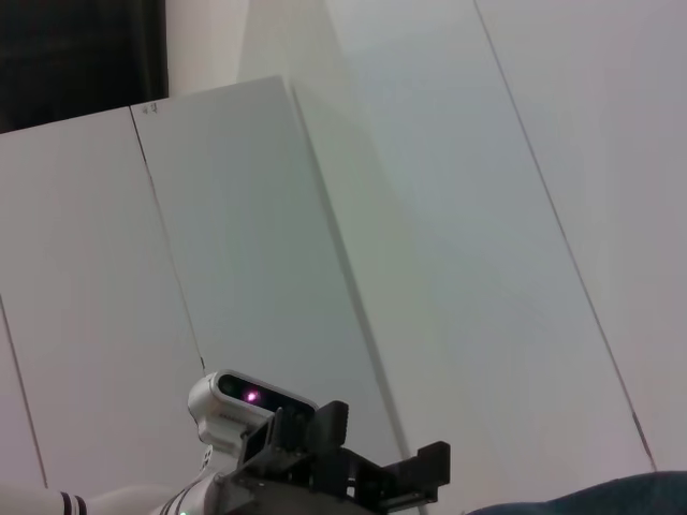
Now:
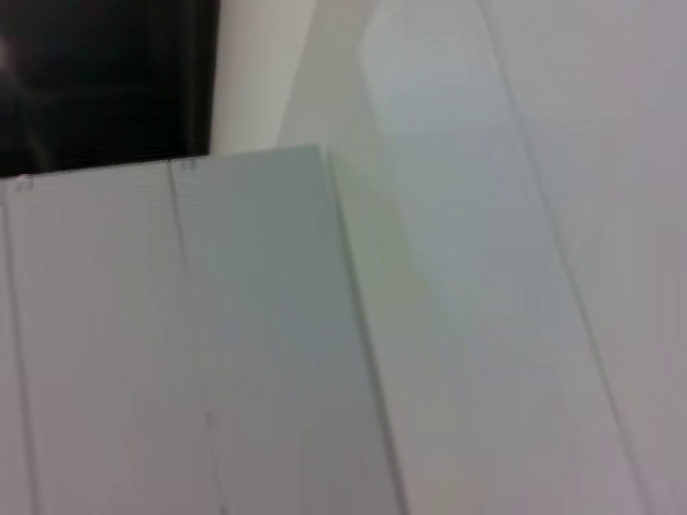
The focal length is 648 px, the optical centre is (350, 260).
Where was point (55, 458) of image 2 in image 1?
[53, 408]
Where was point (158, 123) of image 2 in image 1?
[111, 71]
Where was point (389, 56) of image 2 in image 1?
out of view
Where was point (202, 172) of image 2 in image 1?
[164, 113]
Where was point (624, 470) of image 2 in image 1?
[597, 352]
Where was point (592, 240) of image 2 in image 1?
[556, 137]
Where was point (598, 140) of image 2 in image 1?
[556, 35]
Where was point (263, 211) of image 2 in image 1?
[231, 148]
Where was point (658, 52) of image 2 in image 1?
out of view
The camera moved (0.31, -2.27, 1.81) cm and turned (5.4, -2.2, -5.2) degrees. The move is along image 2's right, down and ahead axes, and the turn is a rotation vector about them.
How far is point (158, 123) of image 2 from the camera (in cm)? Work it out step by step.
Same point in image 1: (111, 71)
Lens distortion: small
Corrected for the turn = (111, 71) rotated by (-5.4, 2.2, 5.2) degrees = (159, 119)
Disparity in y = 119 − 123 = -4 px, too small to triangulate
Estimated depth ≈ 401.9 cm
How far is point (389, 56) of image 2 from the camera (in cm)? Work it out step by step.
Same point in image 1: out of view, so can't triangulate
Estimated depth ≈ 105.8 cm
